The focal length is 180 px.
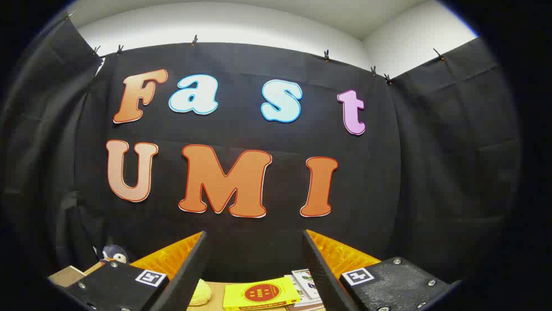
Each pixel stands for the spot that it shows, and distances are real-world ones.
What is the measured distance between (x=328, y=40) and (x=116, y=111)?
1.837m

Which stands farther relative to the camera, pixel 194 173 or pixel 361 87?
pixel 361 87

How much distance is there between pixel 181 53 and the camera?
0.799m

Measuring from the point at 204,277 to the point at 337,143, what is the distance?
3.262ft

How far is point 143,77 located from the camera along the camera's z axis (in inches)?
28.62

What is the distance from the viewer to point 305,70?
0.947m

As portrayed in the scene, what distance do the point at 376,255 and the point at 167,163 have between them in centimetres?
131.0

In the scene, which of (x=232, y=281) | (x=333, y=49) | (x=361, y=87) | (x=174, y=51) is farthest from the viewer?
(x=333, y=49)

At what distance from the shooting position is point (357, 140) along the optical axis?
3.088 ft

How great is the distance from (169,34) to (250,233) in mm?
1581

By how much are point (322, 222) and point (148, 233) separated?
83.1 centimetres

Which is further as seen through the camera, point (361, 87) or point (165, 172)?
point (361, 87)

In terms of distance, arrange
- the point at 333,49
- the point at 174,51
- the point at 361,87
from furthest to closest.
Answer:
1. the point at 333,49
2. the point at 361,87
3. the point at 174,51

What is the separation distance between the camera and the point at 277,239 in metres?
0.739

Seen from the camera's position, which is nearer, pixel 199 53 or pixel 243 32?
pixel 199 53

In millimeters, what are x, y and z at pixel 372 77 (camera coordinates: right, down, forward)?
(715, -644, 1093)

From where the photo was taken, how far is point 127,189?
0.630 meters

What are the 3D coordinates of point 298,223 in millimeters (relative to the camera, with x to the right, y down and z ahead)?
(106, 352, 776)

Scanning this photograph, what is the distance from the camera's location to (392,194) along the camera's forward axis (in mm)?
951

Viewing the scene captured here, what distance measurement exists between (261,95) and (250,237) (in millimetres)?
751

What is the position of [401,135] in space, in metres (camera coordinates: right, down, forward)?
(0.881, -0.158, 1.054)

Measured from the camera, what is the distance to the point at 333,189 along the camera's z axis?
33.53 inches

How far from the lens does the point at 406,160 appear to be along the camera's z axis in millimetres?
999
